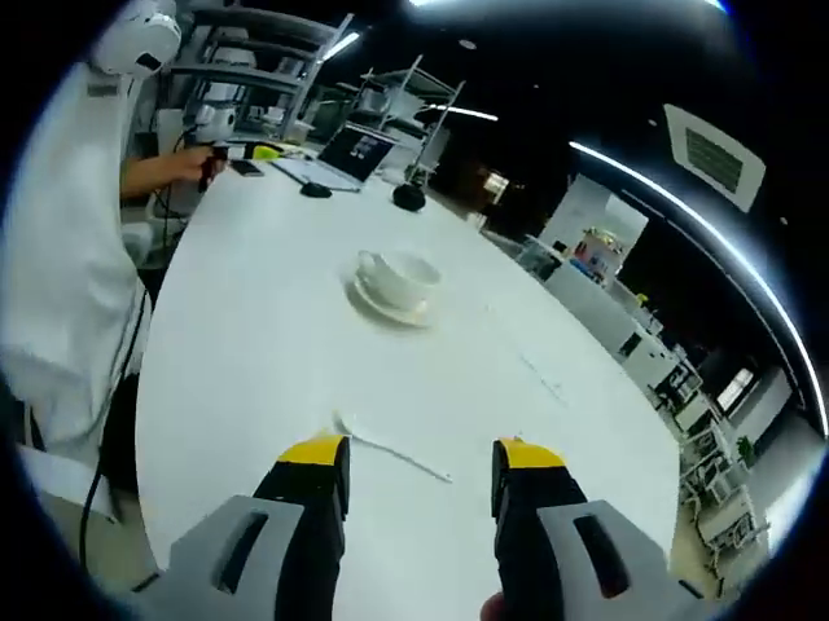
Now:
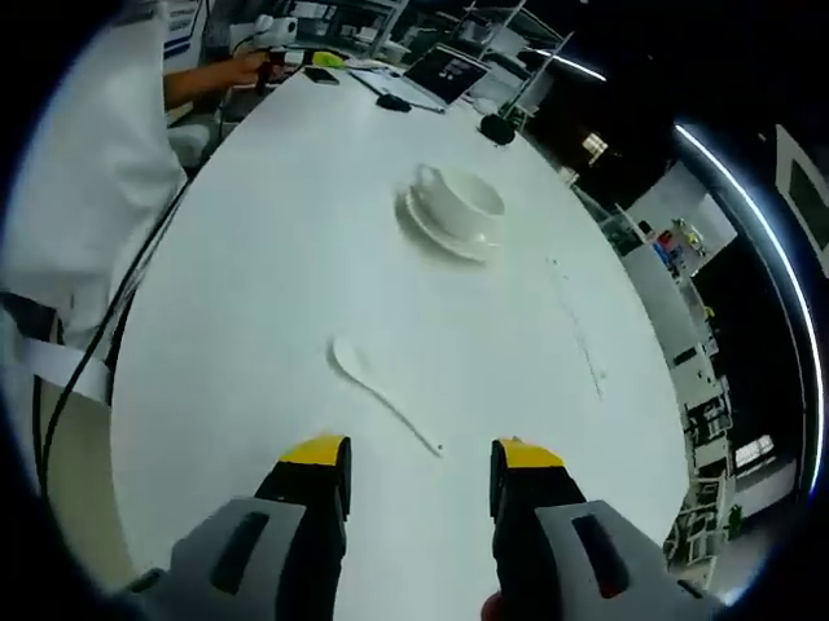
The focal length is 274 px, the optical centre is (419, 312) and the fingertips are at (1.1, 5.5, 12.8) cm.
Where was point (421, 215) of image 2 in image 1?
[369, 295]
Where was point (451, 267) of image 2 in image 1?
[403, 334]
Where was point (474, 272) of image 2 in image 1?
[425, 335]
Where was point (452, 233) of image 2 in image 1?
[399, 305]
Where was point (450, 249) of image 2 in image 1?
[399, 319]
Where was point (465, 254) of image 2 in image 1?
[413, 321]
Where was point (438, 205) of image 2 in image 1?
[382, 284]
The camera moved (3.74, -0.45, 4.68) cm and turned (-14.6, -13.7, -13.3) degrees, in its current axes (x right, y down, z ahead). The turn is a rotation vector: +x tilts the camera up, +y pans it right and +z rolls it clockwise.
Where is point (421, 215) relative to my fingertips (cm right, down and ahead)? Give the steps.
Same point in image 1: (369, 295)
Lens distortion: small
Without the rotation = (369, 295) rotated by (14.6, 13.7, 13.3) degrees = (448, 219)
Disparity in x = 448 - 421 = 27 px
Pixels from centre = 448 - 419 = 29 px
Depth = (focal length × move right - pixels from centre × move ahead) / disparity = (274 × 3.74 - 29 × 4.68) / 27 = (1024.76 - 135.72) / 27 = 889.04 / 27 = 32.9 cm
Right of the camera ≈ 0.3 cm
Down from the camera ≈ -12.2 cm
Offset = (right, down, depth) - fingertips = (0.3, -12.2, 32.9) - (1.1, 5.5, 12.8) = (-0.8, -17.7, 20.1) cm
If I closed now, would that point be between the fingertips? no
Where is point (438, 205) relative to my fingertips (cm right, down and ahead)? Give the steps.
Same point in image 1: (382, 284)
Lens distortion: small
Without the rotation = (382, 284) rotated by (14.6, 13.7, 13.3) degrees = (464, 210)
Disparity in x = 464 - 438 = 26 px
Pixels from centre = 464 - 419 = 45 px
Depth = (focal length × move right - pixels from centre × move ahead) / disparity = (274 × 3.74 - 45 × 4.68) / 26 = (1024.76 - 210.6) / 26 = 814.16 / 26 = 31.3 cm
Right of the camera ≈ 2.3 cm
Down from the camera ≈ -13.0 cm
Offset = (right, down, depth) - fingertips = (2.3, -13.0, 31.3) - (1.1, 5.5, 12.8) = (1.2, -18.5, 18.5) cm
If I closed now, would that point be between the fingertips? no
